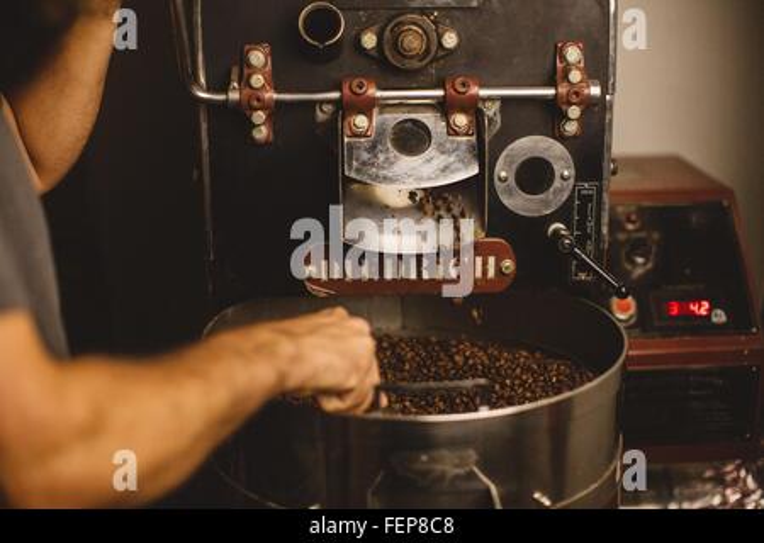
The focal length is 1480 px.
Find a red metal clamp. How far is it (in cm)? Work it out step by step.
Pixel: (258, 92)
Edge pixels: (255, 44), (262, 145)
Span in the image = √((262 − 255)² + (145 − 44)²) = 101 px
Physical span ≈ 11.5 cm
Depth = focal length × physical span / span in the image = 1480 × 11.5 / 101 = 168.5 cm
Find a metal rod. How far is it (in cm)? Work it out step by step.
Pixel: (425, 94)
Edge pixels: (275, 97), (554, 90)
Span in the image = √((554 − 275)² + (97 − 90)²) = 279 px
Physical span ≈ 31.9 cm
Depth = focal length × physical span / span in the image = 1480 × 31.9 / 279 = 169.2 cm
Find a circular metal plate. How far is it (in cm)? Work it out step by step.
Pixel: (518, 160)
Edge pixels: (506, 206), (562, 146)
Span in the image = √((562 − 506)² + (206 − 146)²) = 82 px
Physical span ≈ 9.6 cm
Depth = focal length × physical span / span in the image = 1480 × 9.6 / 82 = 173.3 cm
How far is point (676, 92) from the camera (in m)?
2.223
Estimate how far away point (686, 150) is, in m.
2.260
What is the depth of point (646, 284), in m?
1.933
